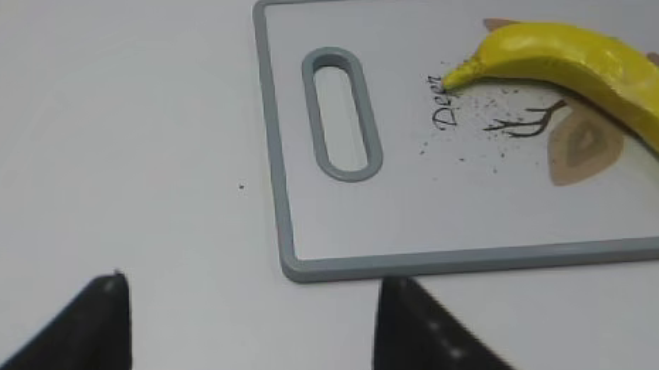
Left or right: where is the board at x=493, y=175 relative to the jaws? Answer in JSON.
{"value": "right"}

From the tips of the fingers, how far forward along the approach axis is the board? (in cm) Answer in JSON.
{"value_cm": 27.3}

